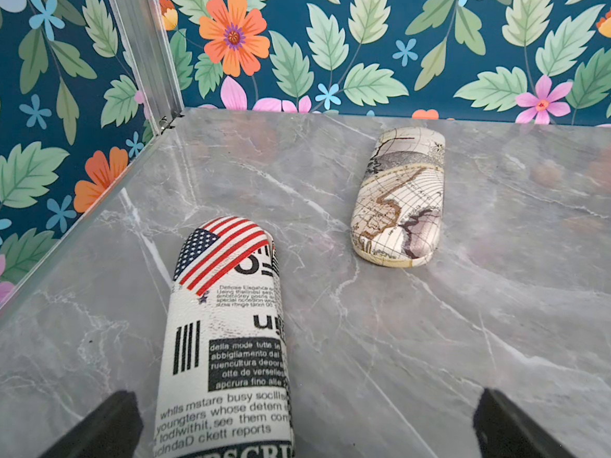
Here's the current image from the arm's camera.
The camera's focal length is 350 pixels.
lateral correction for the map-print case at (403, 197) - right
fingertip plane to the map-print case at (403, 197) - 15.5 centimetres
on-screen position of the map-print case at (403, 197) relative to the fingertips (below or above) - above
